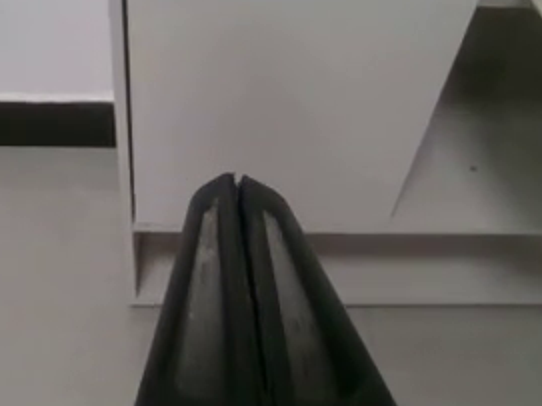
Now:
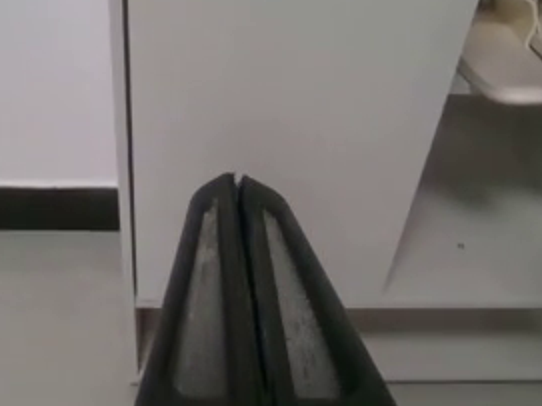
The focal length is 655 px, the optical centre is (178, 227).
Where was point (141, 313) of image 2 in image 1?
[139, 237]
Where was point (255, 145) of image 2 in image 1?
[263, 62]
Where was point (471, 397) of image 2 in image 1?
[472, 321]
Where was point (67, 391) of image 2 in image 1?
[65, 313]
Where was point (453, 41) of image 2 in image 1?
out of view
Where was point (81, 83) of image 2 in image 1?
out of view
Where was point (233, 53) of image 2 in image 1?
out of view
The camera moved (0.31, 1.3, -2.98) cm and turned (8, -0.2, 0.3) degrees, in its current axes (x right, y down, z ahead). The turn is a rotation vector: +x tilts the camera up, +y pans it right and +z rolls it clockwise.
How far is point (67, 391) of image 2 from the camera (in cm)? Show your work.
Same point in image 1: (65, 313)
Lens distortion: small
Corrected for the turn = (65, 313) rotated by (-8, 0.2, -0.3) degrees = (65, 409)
Shift in y = 409 - 391 = 18 px
Pixels from centre = 409 - 227 = 182 px
Depth = (focal length * move down - pixels from centre * move ahead) / shift = (655 * 1.3 - 182 * (-2.98)) / 18 = (851.5 - (-542.36)) / 18 = 1393.86 / 18 = 77.4 cm
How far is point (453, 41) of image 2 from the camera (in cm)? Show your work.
Same point in image 1: out of view, so can't triangulate
Depth: about 50.5 cm
